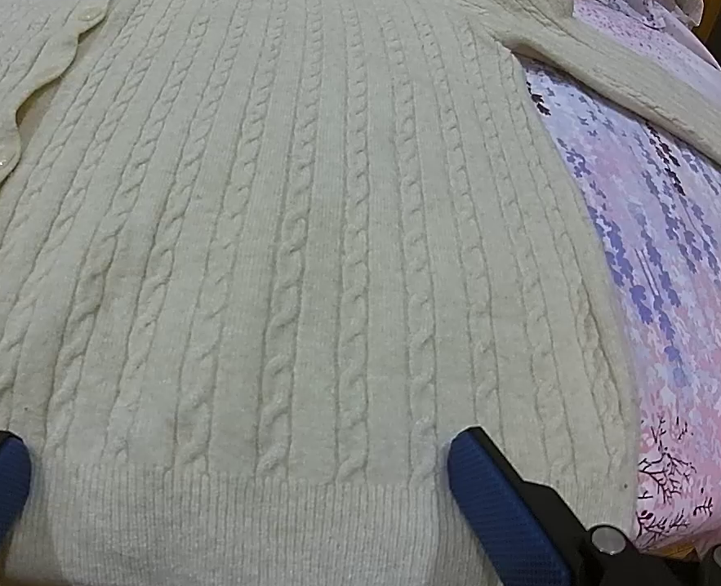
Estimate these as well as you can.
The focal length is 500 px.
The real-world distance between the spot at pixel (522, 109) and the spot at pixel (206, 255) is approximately 14.6 centimeters.
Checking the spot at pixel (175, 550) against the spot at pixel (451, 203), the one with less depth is the spot at pixel (175, 550).
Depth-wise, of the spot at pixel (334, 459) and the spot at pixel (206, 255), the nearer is the spot at pixel (334, 459).
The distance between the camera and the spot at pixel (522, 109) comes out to 19.1 centimeters.
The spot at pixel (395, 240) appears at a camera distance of 13.1 centimeters.
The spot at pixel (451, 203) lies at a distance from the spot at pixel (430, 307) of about 3.9 centimeters.
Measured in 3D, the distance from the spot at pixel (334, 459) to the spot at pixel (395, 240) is 6.1 centimeters.
